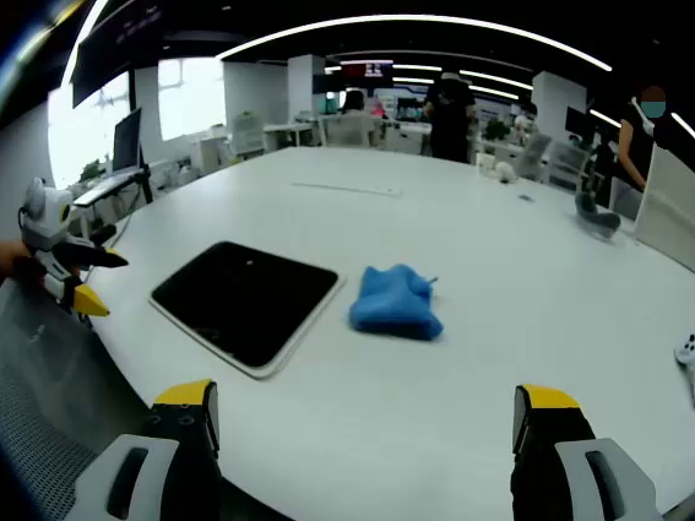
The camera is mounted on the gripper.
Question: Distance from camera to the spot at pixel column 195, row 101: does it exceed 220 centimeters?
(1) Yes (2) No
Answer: 1

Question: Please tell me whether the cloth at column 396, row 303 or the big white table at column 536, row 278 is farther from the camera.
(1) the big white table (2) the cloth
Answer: 1

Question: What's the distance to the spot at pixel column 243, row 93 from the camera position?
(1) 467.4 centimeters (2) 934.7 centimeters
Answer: 1

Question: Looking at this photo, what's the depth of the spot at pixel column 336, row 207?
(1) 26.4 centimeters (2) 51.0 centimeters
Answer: 2

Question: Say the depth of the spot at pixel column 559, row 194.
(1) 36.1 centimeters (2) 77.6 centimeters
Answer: 2

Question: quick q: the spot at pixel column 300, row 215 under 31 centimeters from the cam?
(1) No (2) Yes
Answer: 1

